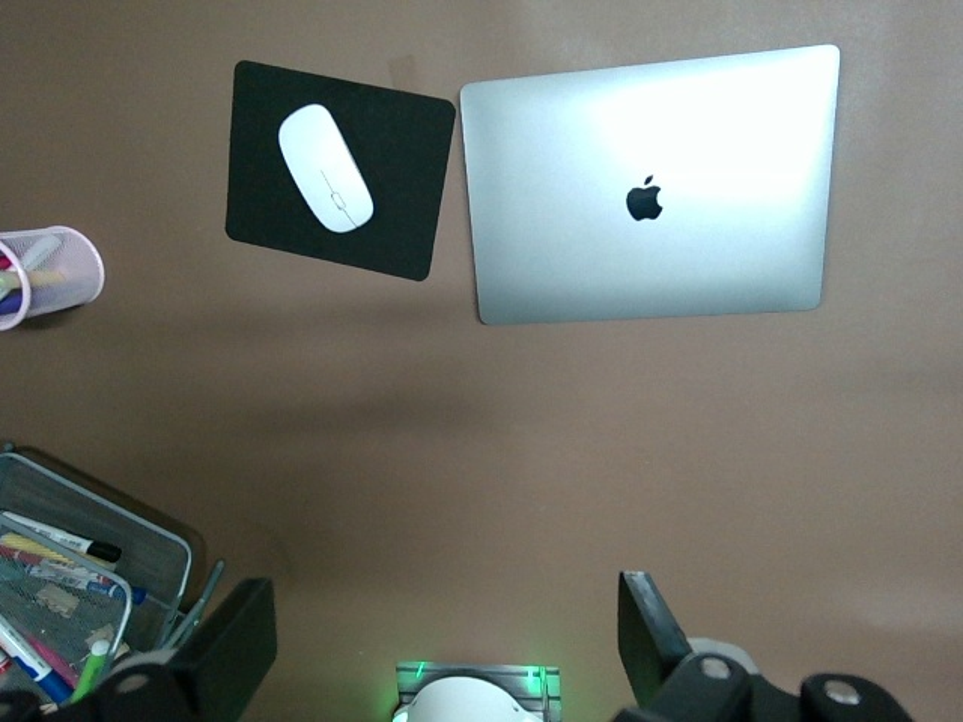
> What depth would a depth sensor at the camera report for the silver-grey laptop at (659, 188) in m?
0.498
> how far to strafe and how far to raise or lower to aim at the silver-grey laptop at (659, 188)
Measure in m. Count left and up as positive.
[-0.158, +0.185]
